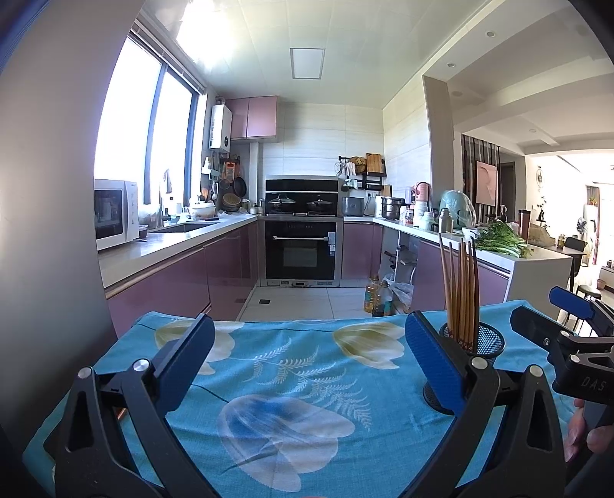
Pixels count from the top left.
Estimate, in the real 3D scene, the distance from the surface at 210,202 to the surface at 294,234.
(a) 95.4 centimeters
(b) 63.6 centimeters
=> (a) 95.4 centimeters
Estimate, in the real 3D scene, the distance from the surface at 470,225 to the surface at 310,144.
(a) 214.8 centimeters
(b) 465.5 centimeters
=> (a) 214.8 centimeters
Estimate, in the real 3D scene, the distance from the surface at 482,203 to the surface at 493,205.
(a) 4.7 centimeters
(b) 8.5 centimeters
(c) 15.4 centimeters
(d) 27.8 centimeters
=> (d) 27.8 centimeters
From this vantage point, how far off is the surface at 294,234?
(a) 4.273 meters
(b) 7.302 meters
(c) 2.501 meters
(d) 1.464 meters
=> (c) 2.501 meters
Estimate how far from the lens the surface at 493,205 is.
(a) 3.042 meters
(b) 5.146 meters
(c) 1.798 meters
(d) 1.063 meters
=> (a) 3.042 meters
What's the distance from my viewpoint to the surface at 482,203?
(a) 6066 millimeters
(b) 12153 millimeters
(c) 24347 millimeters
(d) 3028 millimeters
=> (d) 3028 millimeters
